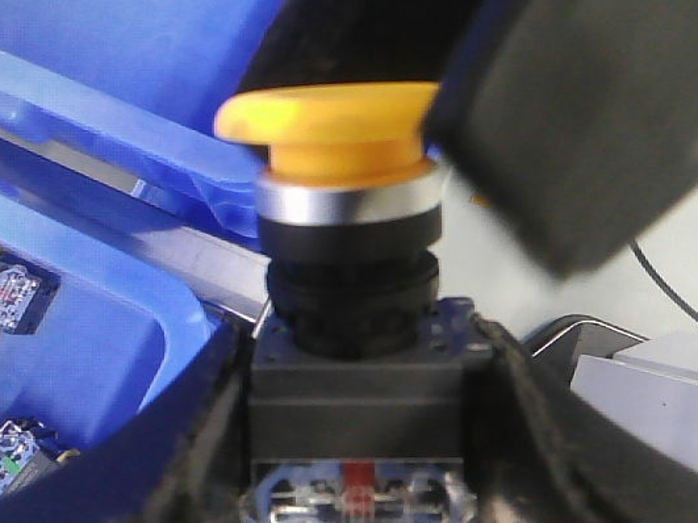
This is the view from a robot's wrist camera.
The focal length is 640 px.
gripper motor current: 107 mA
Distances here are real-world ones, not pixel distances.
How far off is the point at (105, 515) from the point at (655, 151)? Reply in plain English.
Taking depth into account, the point at (655, 151) and the point at (105, 515) are 6.2 centimetres apart.
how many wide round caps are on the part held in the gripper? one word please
one
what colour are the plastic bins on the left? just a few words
bright blue
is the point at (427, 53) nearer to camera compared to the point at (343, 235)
no
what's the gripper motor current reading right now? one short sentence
the gripper motor current is 107 mA.
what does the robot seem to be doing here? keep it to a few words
handling a button-like part near some bins
